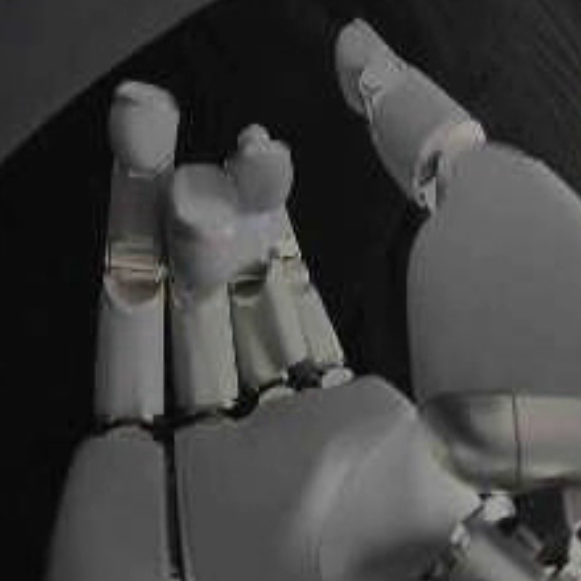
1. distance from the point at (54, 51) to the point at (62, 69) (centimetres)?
~2.2 cm
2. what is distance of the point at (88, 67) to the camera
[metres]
The camera is 0.245 m from the point at (88, 67).
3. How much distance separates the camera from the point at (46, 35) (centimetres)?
18.1 cm, roughly.
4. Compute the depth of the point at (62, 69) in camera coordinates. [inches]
8.6 in.
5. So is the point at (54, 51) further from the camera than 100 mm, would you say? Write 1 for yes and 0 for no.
1
